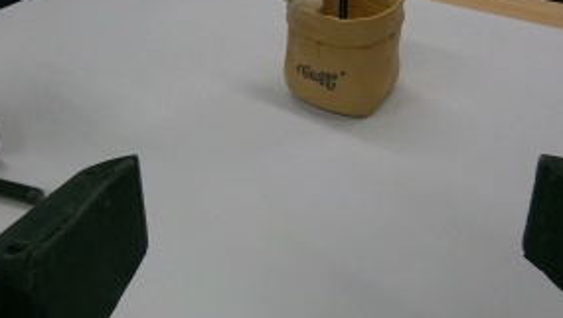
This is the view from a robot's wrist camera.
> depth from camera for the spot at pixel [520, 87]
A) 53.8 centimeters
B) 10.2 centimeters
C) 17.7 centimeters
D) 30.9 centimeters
D
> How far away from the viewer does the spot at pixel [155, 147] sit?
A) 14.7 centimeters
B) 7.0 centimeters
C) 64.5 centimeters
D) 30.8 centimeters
D
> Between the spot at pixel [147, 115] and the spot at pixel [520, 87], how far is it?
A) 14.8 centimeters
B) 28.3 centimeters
B
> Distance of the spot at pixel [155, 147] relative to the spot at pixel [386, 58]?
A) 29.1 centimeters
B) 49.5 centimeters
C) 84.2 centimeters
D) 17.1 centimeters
D
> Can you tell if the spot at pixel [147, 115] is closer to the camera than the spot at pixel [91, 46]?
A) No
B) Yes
B
